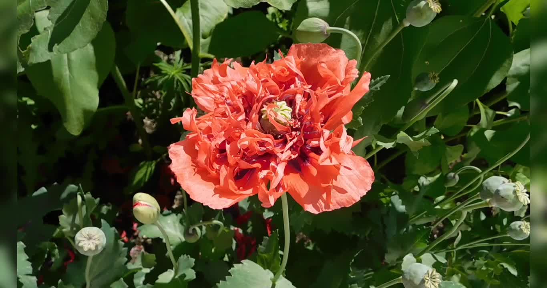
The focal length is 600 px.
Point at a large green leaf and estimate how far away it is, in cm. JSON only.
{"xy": [75, 79], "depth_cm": 44.5}
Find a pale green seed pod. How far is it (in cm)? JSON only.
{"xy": [509, 197], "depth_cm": 34.3}
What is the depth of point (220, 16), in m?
0.48
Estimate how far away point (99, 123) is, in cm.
59.0
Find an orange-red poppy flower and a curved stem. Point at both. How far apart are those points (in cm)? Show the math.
Orange-red poppy flower: at (274, 132), depth: about 32.5 cm
Curved stem: at (286, 235), depth: about 32.0 cm
Gap in the image plane: about 5.5 cm
Depth gap = 32.5 - 32.0 = 0.5 cm
Distance = sqrt(gap in the image plane^2 + depth gap^2) = sqrt(5.5^2 + 0.5^2) = 5.5 cm
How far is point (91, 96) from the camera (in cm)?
45.0
